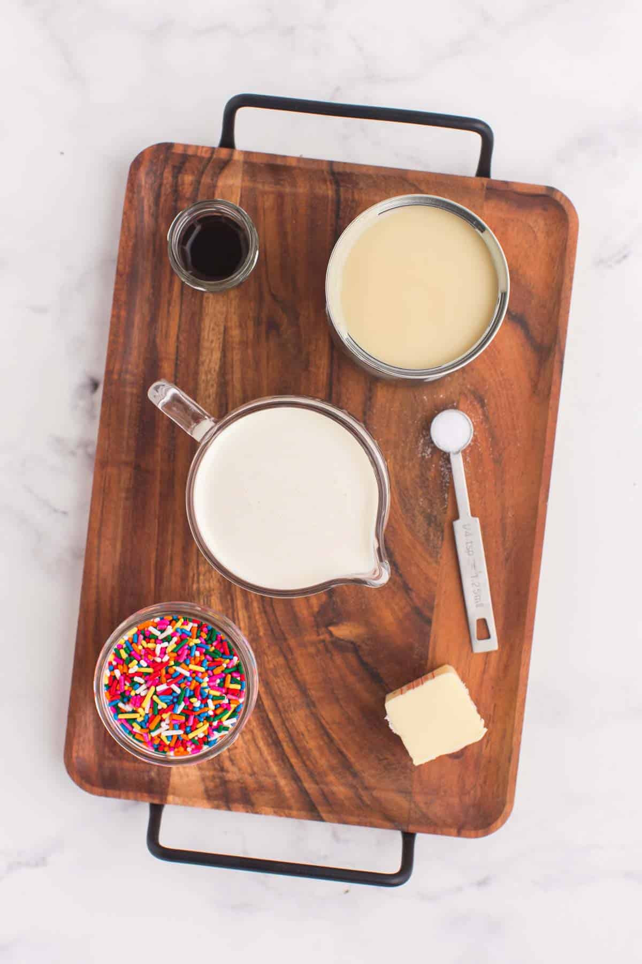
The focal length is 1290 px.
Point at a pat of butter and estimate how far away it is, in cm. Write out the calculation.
Location: (434, 715)
Opposite edges: (386, 712), (483, 721)
Size in pixels = sqrt((483 - 386)^2 + (721 - 712)^2) = 97 px
Actual size ≈ 4.2 cm
Depth = focal length * actual size / size in pixels = 1290 * 4.2 / 97 = 55.9 cm
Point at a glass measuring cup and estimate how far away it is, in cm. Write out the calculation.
Location: (216, 433)
Opposite edges: (151, 386), (388, 570)
Size in pixels = sqrt((388 - 151)^2 + (570 - 386)^2) = 300 px
Actual size ≈ 12.6 cm
Depth = focal length * actual size / size in pixels = 1290 * 12.6 / 300 = 54.2 cm
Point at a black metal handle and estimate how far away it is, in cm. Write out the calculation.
Location: (361, 115)
Opposite edges: (226, 103), (492, 134)
Size in pixels = sqrt((492 - 226)^2 + (134 - 103)^2) = 268 px
Actual size ≈ 12.1 cm
Depth = focal length * actual size / size in pixels = 1290 * 12.1 / 268 = 58.2 cm
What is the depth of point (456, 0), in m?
0.623
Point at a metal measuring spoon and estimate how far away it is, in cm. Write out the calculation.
Location: (467, 530)
Opposite edges: (448, 409), (486, 652)
Size in pixels = sqrt((486 - 448)^2 + (652 - 409)^2) = 246 px
Actual size ≈ 10.9 cm
Depth = focal length * actual size / size in pixels = 1290 * 10.9 / 246 = 57.2 cm
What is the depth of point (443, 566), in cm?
57.4
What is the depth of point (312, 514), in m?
0.534
